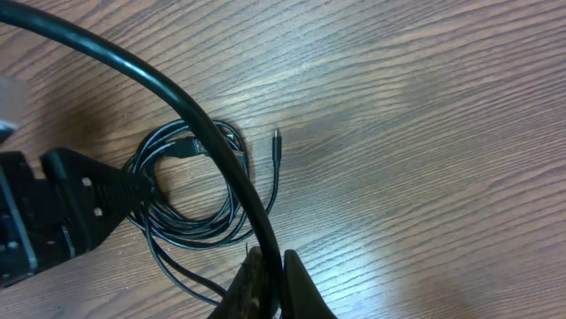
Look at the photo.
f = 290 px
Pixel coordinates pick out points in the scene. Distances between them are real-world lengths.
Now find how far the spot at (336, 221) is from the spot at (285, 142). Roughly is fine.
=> Around 10 cm
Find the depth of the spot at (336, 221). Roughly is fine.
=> Around 29 cm
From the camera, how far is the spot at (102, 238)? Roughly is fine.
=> Around 18 cm
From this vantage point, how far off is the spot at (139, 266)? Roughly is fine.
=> Around 31 cm
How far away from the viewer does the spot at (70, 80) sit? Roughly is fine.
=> Around 28 cm
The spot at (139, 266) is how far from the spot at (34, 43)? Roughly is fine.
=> Around 25 cm
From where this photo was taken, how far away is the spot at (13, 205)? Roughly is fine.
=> Around 14 cm
